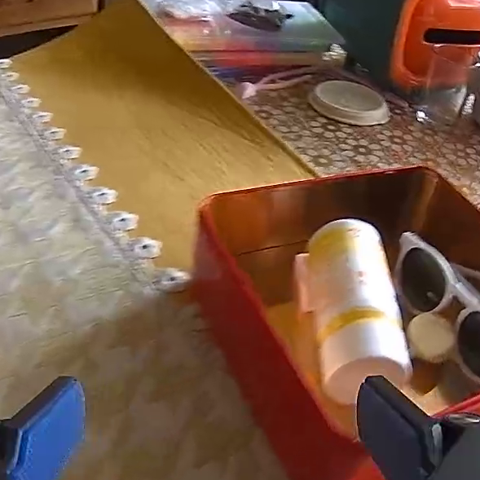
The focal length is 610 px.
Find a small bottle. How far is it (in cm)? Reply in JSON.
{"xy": [343, 277], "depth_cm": 32.5}
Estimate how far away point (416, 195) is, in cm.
41.6
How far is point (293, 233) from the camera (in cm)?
40.3
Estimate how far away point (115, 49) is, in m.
0.61
